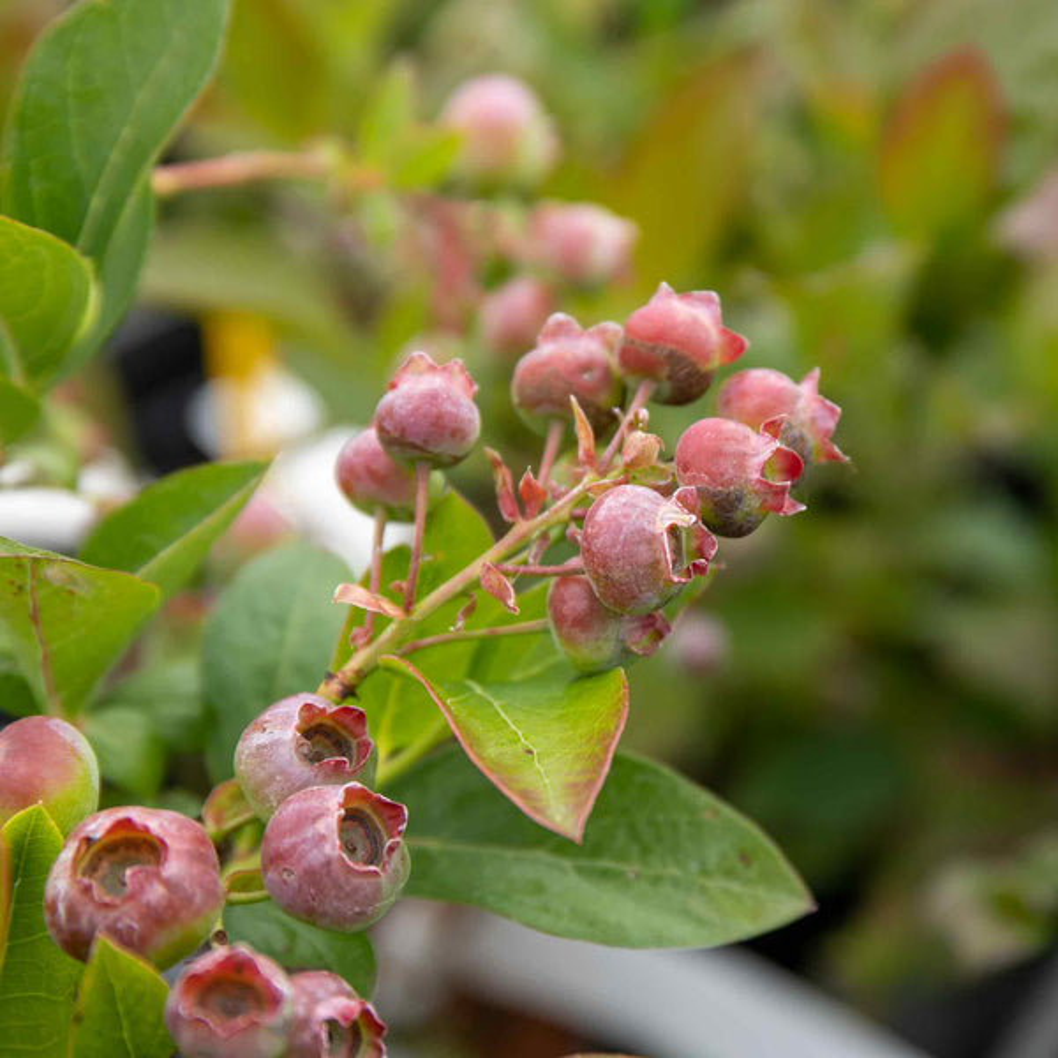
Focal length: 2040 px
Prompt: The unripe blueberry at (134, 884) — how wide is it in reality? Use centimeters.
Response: 1.2 cm.

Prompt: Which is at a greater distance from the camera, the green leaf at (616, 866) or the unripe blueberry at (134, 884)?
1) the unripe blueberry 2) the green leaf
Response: 2)

